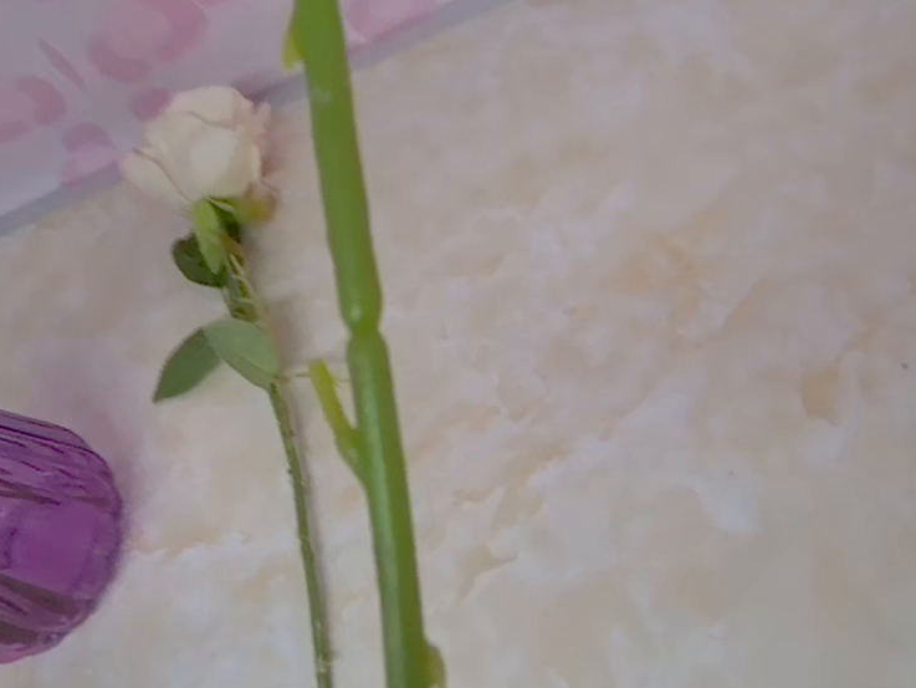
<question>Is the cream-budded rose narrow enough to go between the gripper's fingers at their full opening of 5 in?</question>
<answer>Yes.</answer>
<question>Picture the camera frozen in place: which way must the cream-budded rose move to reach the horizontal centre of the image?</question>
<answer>Right.</answer>
